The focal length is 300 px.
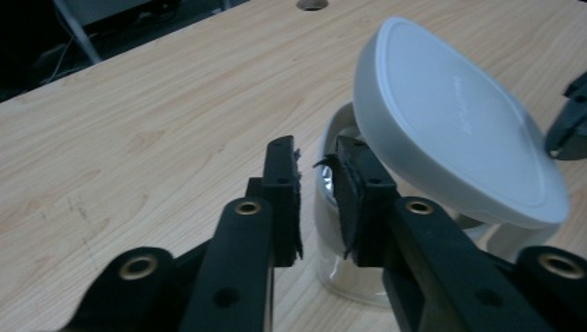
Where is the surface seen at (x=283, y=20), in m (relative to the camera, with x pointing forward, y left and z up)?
(0.443, 0.016, 0.217)

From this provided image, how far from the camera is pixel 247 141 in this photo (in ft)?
0.957

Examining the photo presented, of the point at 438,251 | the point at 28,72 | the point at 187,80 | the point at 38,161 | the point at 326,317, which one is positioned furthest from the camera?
the point at 28,72

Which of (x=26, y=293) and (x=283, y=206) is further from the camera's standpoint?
(x=26, y=293)

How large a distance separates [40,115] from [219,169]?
0.770 ft

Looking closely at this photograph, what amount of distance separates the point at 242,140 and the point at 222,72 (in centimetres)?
12.3

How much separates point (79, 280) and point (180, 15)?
6.835 ft

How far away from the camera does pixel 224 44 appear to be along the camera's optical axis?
1.339 ft

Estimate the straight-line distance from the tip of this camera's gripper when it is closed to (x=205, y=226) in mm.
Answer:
154

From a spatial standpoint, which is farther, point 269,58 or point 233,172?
point 269,58

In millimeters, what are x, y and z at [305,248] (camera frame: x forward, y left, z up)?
(220, -8, -60)

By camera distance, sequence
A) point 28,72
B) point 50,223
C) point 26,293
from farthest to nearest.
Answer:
point 28,72 > point 50,223 > point 26,293

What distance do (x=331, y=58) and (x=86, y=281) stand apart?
0.333m

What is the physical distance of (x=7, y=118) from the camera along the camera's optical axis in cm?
33.5

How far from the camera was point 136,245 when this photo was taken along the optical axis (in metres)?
0.229

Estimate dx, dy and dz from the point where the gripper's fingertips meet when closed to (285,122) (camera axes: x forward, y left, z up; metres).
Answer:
(0.194, 0.018, 0.046)

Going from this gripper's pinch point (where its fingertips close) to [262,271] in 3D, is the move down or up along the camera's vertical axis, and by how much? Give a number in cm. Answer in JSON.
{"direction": "down", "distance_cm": 1.8}

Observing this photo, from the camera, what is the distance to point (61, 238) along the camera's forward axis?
0.236 m

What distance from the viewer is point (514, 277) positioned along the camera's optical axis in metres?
0.061

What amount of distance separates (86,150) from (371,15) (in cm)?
40.4

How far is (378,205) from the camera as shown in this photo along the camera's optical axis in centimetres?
8.1

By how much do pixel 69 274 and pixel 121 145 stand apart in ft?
0.421

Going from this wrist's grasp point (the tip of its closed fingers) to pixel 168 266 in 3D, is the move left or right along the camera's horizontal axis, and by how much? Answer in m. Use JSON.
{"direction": "left", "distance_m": 0.035}

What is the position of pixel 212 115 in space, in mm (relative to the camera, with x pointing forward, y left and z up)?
(319, 86, 54)

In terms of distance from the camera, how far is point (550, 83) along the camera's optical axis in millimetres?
319

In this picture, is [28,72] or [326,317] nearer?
[326,317]

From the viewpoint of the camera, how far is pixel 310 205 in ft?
0.793
